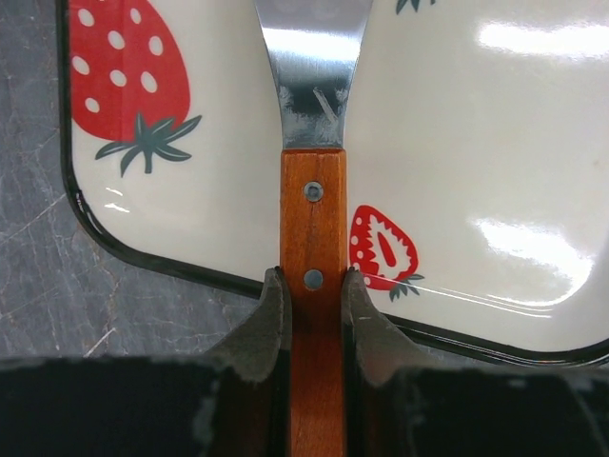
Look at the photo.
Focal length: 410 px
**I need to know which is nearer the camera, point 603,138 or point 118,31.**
point 603,138

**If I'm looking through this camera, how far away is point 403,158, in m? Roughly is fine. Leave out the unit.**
0.17

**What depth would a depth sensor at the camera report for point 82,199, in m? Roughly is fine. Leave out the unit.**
0.21

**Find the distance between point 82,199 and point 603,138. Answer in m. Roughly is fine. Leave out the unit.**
0.23

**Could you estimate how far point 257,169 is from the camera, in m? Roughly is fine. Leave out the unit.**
0.19

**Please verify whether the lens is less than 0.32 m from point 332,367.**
Yes

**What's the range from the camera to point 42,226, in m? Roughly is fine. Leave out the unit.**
0.24

